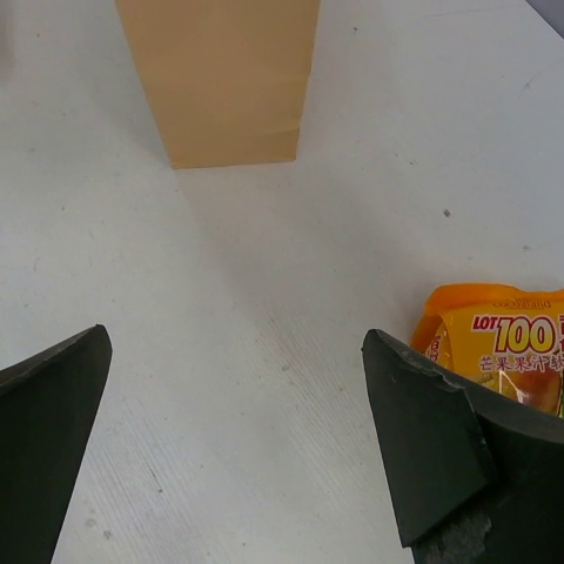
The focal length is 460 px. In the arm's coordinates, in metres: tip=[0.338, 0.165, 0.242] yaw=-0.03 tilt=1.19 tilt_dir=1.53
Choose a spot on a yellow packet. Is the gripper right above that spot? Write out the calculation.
Yellow packet: pixel (545, 349)
Going straight down, the gripper lands at: (238, 393)
Offset right in the picture ≈ 0.210 m
Offset up in the picture ≈ 0.026 m
Picture right, in the arm's axes = (cos(yaw), sin(yaw)) = (cos(-0.03), sin(-0.03)) = (1.000, -0.030)
Picture up, in the arm's axes = (-sin(yaw), cos(yaw)) = (0.030, 1.000)
Move = offset right × picture right + offset up × picture up = 0.210 × (1.000, -0.030) + 0.026 × (0.030, 1.000) = (0.211, 0.020) m
Target = tip + move = (0.338, 0.165) + (0.211, 0.020) = (0.549, 0.185) m
Length of the move = √(0.211² + 0.020²) = 0.212 m
Lined up (within 0.02 m)? 0.212 ≥ 0.02, so no
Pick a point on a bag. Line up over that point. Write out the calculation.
Bag: pixel (222, 65)
Going straight down, the gripper lands at: (238, 393)
Offset right in the picture ≈ -0.014 m
Offset up in the picture ≈ 0.195 m
Picture right, in the arm's axes = (cos(yaw), sin(yaw)) = (cos(-0.03), sin(-0.03)) = (1.000, -0.030)
Picture up, in the arm's axes = (-sin(yaw), cos(yaw)) = (0.030, 1.000)
Move = offset right × picture right + offset up × picture up = -0.014 × (1.000, -0.030) + 0.195 × (0.030, 1.000) = (-0.008, 0.195) m
Target = tip + move = (0.338, 0.165) + (-0.008, 0.195) = (0.330, 0.360) m
Length of the move = √((-0.008)² + 0.195²) = 0.195 m
Already lined up (within 0.02 m)? 0.195 ≥ 0.02, so no
